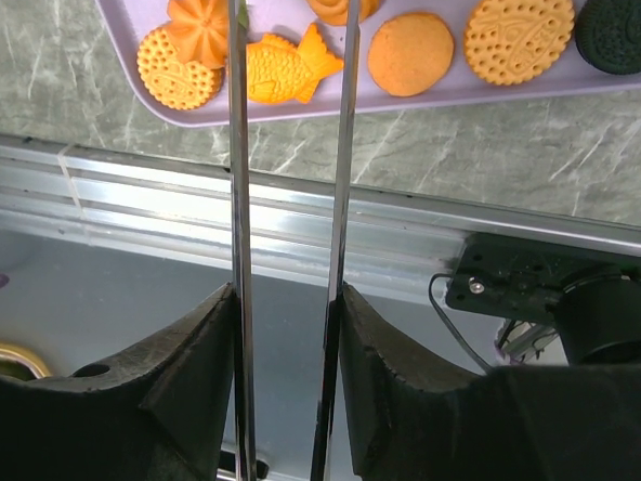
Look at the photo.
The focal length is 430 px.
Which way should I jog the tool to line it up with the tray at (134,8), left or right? left
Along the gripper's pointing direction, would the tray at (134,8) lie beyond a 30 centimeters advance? no
